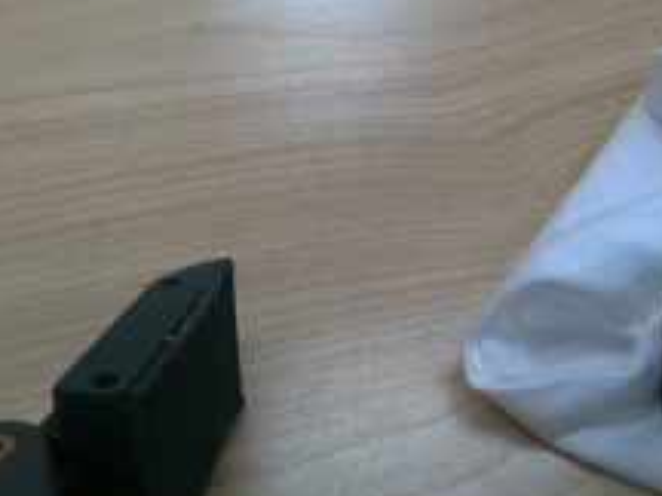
Which of the two, the spot at (203,372) or the spot at (1,1), is further from the camera?
The spot at (1,1)

I need to know which is nearer the camera, the spot at (231,396) or the spot at (430,182).
The spot at (231,396)

Distance, the spot at (1,1) to the spot at (231,396)? Measure in metres.
0.115 metres

Out of the spot at (301,332) and the spot at (13,16), which one is the farther away?
The spot at (13,16)

How far is the spot at (35,442) from me, looking through this camera? Measure in metres.
0.066 metres

How far is the spot at (13,16) away from the spot at (35,442)? Measure in metres.
0.123 metres

